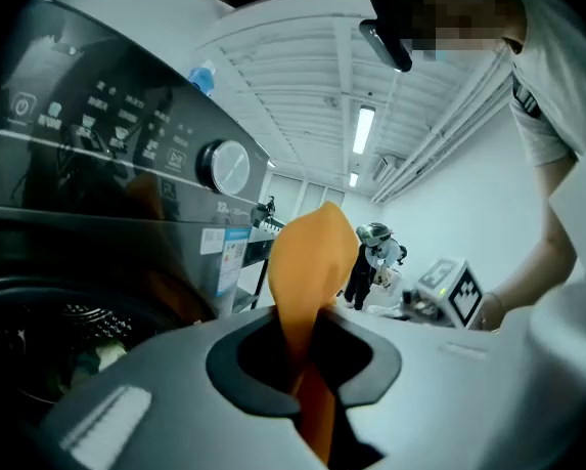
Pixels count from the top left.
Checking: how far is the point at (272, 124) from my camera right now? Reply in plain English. The point at (272, 124) lies at roughly 2678 mm from the camera.
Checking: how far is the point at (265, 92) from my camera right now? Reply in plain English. The point at (265, 92) lies at roughly 1844 mm from the camera.
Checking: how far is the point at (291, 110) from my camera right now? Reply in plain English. The point at (291, 110) lies at roughly 2161 mm from the camera.
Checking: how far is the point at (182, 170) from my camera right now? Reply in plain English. The point at (182, 170) lies at roughly 118 mm from the camera.
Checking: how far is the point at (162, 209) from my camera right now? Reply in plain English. The point at (162, 209) lies at roughly 113 mm from the camera.
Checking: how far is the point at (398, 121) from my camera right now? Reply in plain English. The point at (398, 121) lies at roughly 1593 mm from the camera.
